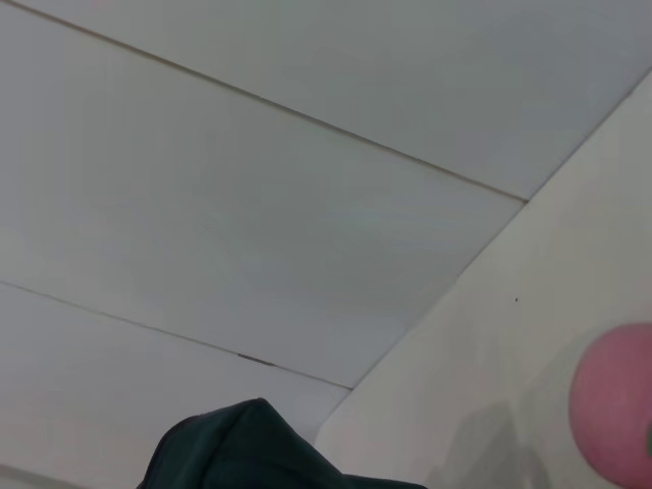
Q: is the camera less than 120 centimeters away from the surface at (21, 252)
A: yes
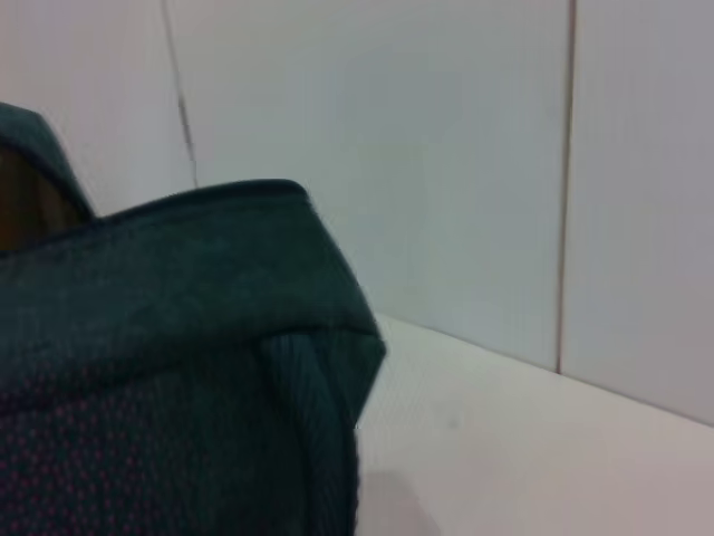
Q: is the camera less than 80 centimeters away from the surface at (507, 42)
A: yes
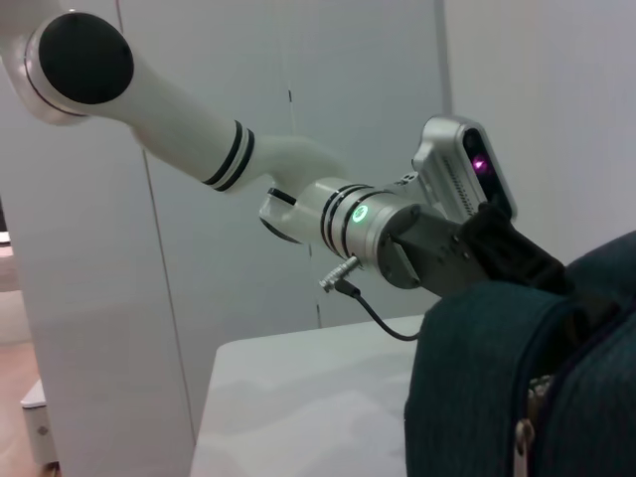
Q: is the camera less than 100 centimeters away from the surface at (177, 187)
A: no
